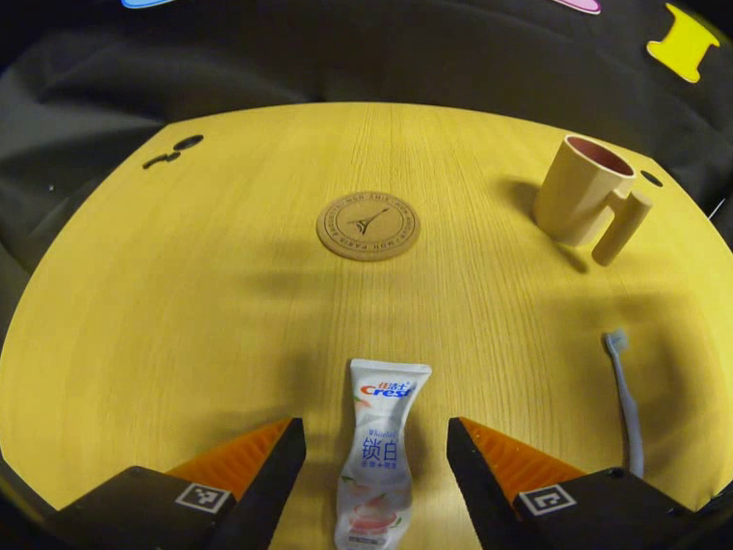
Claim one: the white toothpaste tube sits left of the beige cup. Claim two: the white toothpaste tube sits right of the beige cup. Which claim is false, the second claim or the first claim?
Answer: the second claim
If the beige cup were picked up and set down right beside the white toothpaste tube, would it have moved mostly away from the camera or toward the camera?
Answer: toward the camera
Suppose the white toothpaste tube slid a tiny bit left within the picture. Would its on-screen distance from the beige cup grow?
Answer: yes
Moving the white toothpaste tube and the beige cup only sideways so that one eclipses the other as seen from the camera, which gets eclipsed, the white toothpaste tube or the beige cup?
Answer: the beige cup
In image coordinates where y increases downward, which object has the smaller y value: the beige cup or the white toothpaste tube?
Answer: the beige cup
